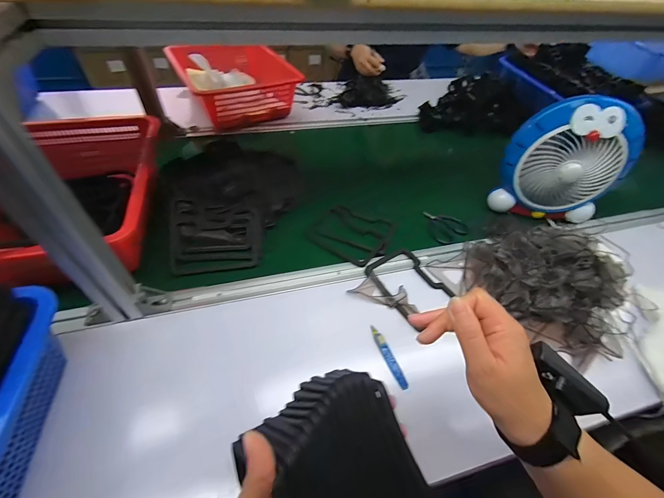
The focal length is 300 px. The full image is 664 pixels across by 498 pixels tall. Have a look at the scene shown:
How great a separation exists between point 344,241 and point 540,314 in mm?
356

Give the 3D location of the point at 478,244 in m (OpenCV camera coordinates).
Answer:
(0.284, -0.009, 0.590)

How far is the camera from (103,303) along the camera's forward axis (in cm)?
42.1

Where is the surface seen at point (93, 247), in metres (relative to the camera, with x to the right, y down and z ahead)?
(-0.288, -0.001, 0.368)

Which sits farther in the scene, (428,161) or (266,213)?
(428,161)

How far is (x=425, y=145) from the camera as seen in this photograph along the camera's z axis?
4.231 ft

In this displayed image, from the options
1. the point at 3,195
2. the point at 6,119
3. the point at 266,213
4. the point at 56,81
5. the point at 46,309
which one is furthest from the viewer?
the point at 56,81

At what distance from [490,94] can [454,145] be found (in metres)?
0.217

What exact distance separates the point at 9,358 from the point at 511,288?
2.189 ft

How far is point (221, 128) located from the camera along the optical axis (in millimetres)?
837

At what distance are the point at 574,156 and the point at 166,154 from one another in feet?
2.888

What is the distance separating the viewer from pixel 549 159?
1.959ft

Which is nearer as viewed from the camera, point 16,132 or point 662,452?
point 16,132

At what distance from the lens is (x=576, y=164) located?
575 millimetres

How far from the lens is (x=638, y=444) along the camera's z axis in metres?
0.663

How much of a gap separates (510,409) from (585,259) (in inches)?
17.16

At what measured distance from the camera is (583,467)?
0.906ft

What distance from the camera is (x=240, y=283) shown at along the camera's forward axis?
1.729ft

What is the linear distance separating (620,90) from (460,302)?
1.184m

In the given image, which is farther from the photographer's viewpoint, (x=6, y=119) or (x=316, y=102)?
(x=316, y=102)

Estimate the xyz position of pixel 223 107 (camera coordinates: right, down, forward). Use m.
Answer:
(-0.284, -0.370, 0.793)

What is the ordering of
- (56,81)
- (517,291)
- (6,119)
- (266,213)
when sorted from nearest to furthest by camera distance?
(6,119) < (517,291) < (266,213) < (56,81)

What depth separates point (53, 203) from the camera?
312mm
